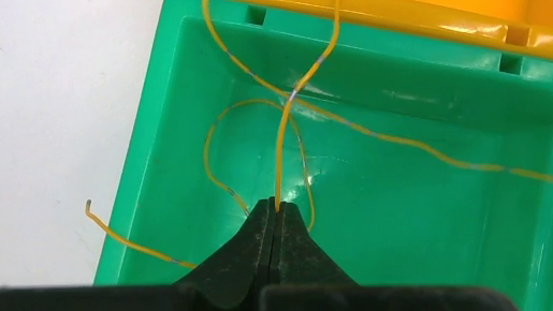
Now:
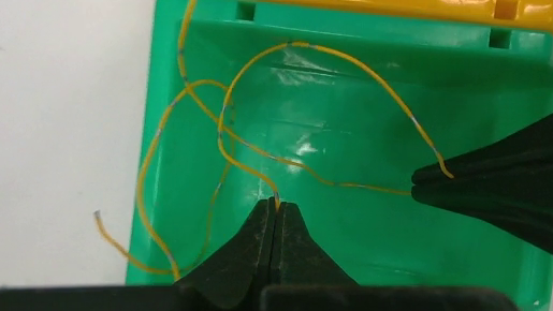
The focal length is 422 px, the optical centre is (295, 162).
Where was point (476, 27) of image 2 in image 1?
[487, 51]
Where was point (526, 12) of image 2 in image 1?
[538, 40]
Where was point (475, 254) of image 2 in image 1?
hidden
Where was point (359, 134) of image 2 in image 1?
[356, 163]
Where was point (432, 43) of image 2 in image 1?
[442, 63]
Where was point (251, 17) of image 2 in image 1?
[261, 22]
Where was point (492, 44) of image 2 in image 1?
[502, 69]
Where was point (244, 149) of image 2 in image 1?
[236, 169]
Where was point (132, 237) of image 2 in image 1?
[108, 241]
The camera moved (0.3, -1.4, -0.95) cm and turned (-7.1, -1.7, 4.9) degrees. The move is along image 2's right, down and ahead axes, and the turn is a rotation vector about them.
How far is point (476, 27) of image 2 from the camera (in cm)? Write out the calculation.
In image 1: (487, 51)
Lens distortion: small
Without the rotation = (487, 51) rotated by (7.1, 1.7, -4.9) degrees = (498, -27)
Disparity in y = -27 − 27 = -54 px
Pixels from centre = -27 − 162 = -189 px
Depth = (focal length × move down − pixels from centre × move ahead) ÷ disparity = (422 × (-1.4) − (-189) × (-0.95)) ÷ (-54) = (-590.8 − 179.55) ÷ (-54) = -770.35 ÷ (-54) = 14.3 cm
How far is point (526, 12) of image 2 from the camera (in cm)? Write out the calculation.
In image 1: (538, 40)
Lens distortion: small
Without the rotation = (538, 40) rotated by (7.1, 1.7, -4.9) degrees = (553, -45)
Disparity in y = -45 − 12 = -57 px
Pixels from centre = -45 − 162 = -207 px
Depth = (focal length × move down − pixels from centre × move ahead) ÷ disparity = (422 × (-1.4) − (-207) × (-0.95)) ÷ (-57) = (-590.8 − 196.65) ÷ (-57) = -787.45 ÷ (-57) = 13.8 cm
